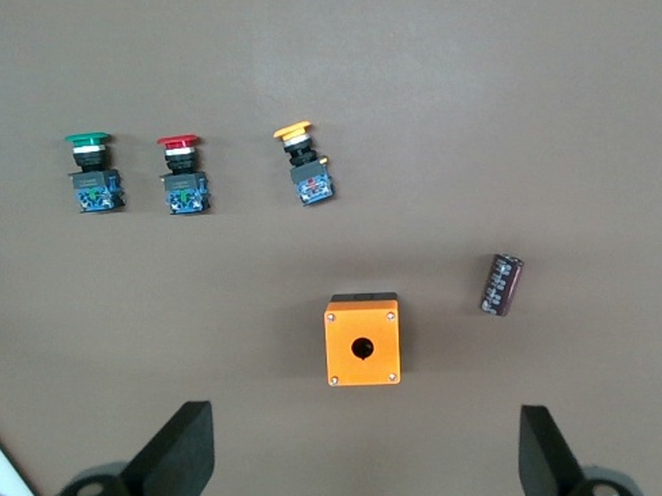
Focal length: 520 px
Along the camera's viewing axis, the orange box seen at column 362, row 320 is 513 millimeters out.
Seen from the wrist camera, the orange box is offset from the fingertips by 28 millimeters left.
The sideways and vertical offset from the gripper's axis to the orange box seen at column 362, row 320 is 28 millimeters left and 72 millimeters down.
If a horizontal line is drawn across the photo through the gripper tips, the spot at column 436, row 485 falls below it.
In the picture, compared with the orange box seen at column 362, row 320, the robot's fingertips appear lower.
